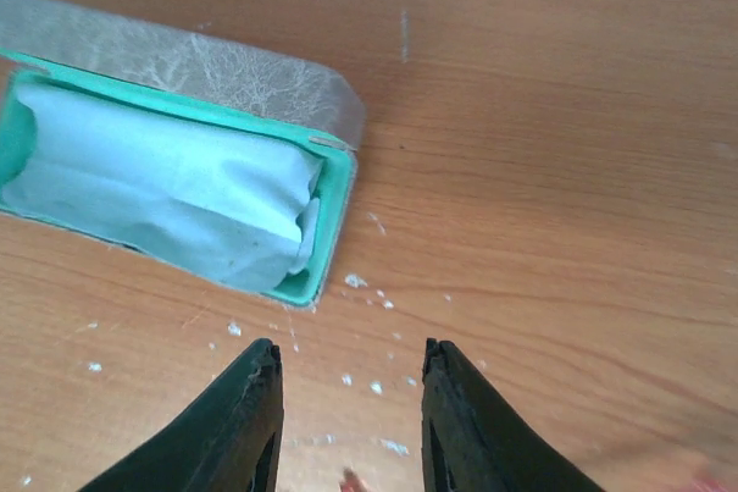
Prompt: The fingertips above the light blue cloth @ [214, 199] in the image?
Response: No

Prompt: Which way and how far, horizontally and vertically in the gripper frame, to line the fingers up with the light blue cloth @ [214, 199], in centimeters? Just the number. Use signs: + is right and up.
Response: [-6.0, -2.3]

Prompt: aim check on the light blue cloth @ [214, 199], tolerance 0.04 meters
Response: No

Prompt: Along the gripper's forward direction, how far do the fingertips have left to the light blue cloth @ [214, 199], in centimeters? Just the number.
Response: 11.1

